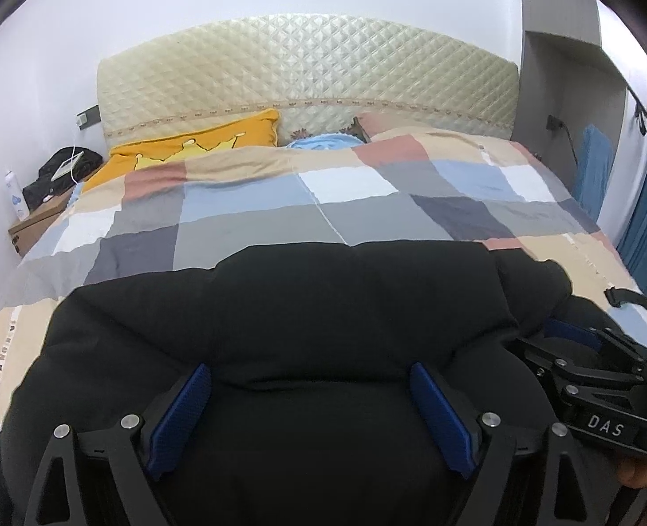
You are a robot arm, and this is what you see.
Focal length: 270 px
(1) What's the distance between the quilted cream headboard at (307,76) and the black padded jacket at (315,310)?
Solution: About 887 mm.
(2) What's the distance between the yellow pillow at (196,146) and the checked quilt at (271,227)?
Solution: About 388 mm.
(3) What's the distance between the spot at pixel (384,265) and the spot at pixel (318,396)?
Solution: About 65 mm.
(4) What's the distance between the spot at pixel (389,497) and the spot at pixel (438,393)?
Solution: About 41 mm.
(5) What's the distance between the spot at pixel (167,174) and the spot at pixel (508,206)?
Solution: About 773 mm.
